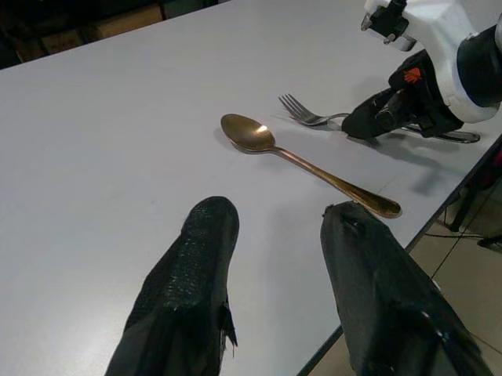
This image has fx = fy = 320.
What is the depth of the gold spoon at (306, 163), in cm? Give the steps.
True size ≈ 18.8 cm
Endpoints: (221, 121), (400, 210)
Size in the image = sqrt((400 - 221)^2 + (210 - 121)^2) = 200 px
Distance = focal length * true size / size in the image = 320 * 18.8 / 200 = 30.1 cm
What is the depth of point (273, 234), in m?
0.234
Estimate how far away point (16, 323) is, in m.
0.198
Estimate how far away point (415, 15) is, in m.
0.220
